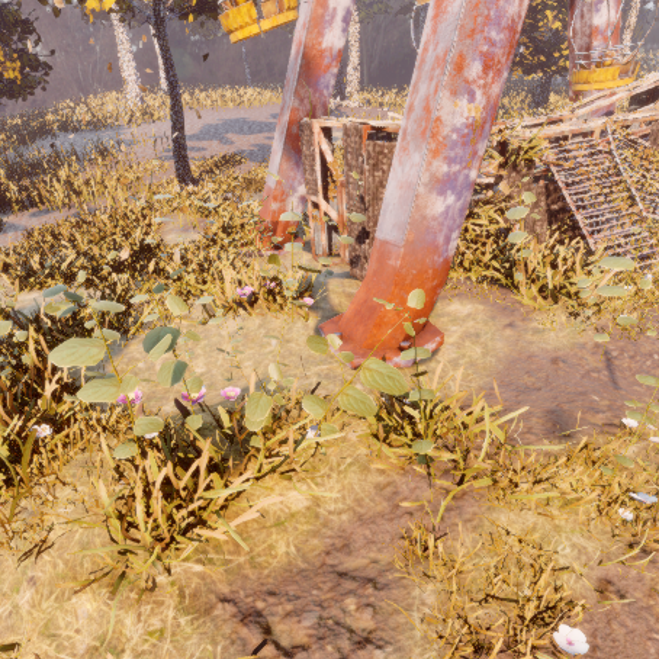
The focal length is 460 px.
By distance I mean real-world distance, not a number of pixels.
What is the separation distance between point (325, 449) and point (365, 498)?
0.98 meters

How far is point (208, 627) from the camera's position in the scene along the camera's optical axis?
4.56m

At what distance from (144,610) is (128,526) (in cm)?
96

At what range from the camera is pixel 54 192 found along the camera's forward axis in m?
22.5

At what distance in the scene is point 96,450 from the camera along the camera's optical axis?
19.4 feet

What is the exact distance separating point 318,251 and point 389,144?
5463 millimetres

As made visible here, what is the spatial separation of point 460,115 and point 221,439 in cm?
688

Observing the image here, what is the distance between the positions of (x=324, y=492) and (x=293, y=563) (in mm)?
952

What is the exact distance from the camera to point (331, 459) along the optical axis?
6840 millimetres

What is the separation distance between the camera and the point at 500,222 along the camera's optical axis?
13229mm

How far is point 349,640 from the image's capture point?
4301 millimetres

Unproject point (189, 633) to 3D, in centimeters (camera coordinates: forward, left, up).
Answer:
(457, 149, -323)

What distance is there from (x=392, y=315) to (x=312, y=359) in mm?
1878

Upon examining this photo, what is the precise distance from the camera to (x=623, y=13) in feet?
187

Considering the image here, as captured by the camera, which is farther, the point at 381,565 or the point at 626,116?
the point at 626,116

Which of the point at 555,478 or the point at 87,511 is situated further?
the point at 555,478

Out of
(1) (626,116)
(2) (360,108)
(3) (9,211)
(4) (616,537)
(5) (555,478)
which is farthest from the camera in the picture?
(2) (360,108)

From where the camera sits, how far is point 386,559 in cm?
545

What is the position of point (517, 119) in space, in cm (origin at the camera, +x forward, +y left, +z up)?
(1607, -603, 668)

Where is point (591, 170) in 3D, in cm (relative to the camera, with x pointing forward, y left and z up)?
(1317, -693, 414)

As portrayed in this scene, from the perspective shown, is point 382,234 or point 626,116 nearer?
point 382,234

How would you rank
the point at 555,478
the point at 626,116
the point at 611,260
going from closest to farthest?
the point at 555,478 < the point at 611,260 < the point at 626,116

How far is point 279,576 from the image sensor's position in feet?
17.4
